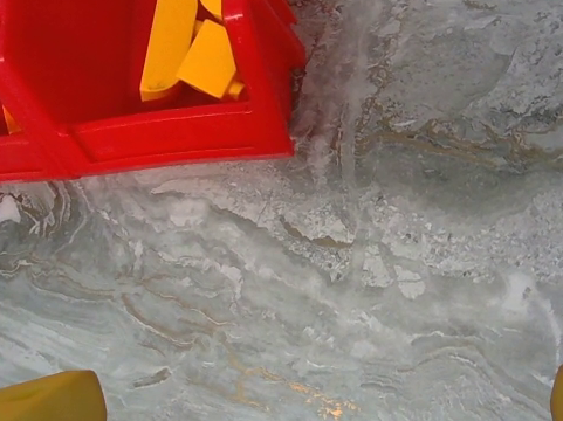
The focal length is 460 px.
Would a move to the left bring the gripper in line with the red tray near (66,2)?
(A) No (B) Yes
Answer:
B
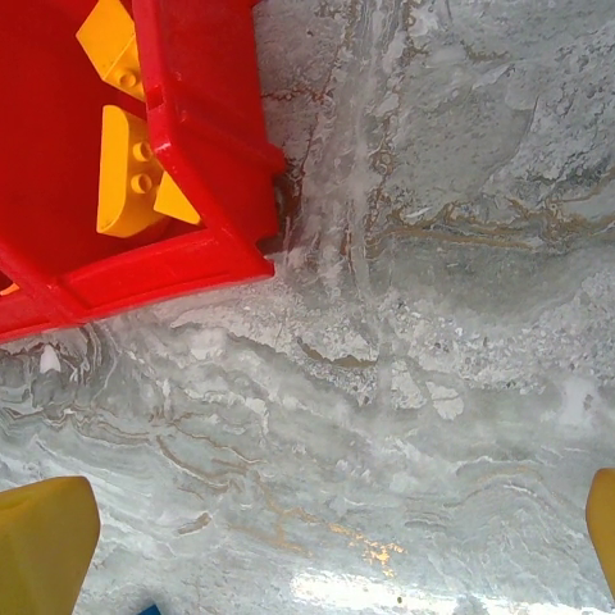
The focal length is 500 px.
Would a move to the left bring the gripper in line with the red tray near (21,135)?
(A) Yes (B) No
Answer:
A
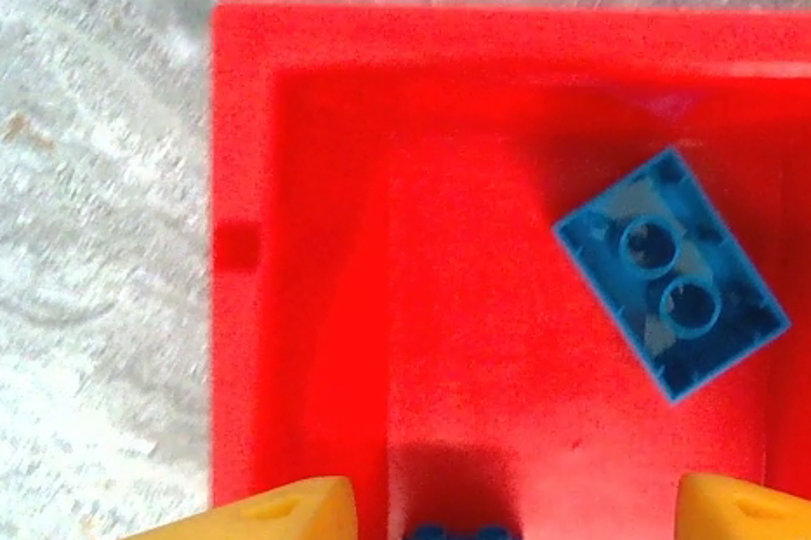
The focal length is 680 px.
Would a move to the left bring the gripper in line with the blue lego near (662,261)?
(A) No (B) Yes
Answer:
A
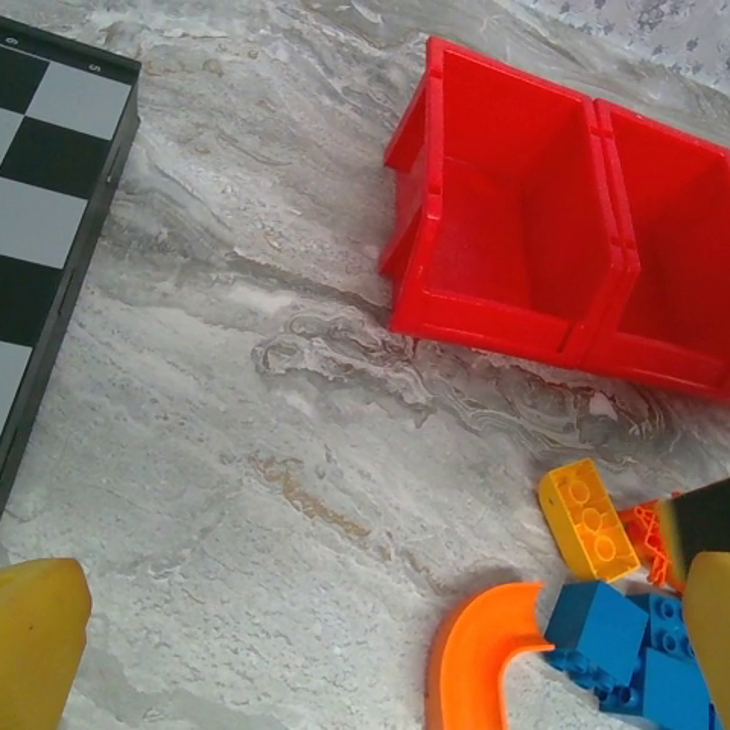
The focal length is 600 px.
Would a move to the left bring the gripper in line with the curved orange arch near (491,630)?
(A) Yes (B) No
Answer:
B
